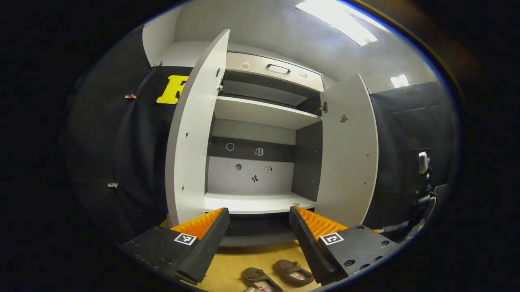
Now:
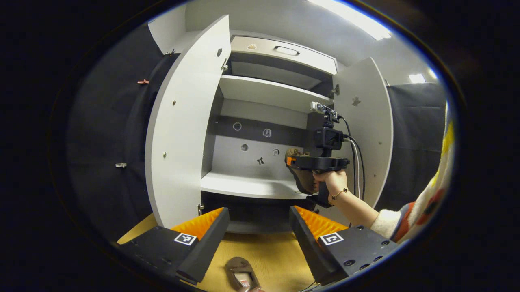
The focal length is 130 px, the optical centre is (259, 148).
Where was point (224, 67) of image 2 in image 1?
[219, 88]
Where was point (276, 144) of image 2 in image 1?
[268, 161]
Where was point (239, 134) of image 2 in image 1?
[232, 154]
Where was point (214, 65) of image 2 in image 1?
[212, 86]
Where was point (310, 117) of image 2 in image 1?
[298, 133]
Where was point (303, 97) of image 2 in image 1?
[293, 115]
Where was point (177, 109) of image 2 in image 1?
[188, 139]
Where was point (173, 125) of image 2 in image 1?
[185, 156]
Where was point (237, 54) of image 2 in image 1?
[230, 73]
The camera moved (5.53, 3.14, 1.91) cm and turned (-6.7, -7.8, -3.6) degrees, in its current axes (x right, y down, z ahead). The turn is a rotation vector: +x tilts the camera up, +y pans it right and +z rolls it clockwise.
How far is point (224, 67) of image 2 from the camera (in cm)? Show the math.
In image 1: (219, 88)
Lens distortion: too large to triangulate
Depth by eye ≈ 38.1 cm
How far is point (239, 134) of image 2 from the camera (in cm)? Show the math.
In image 1: (232, 154)
Lens distortion: small
Corrected for the turn = (232, 154) rotated by (6.7, 7.8, 3.6) degrees = (250, 138)
Shift in x = 250 - 239 = 11 px
Pixels from centre = 250 - 259 = -9 px
Depth = (focal length · move right - pixels from centre · move ahead) / shift = (130 · 5.53 - (-9) · 1.91) / 11 = (718.9 - (-17.19)) / 11 = 736.09 / 11 = 66.9 cm
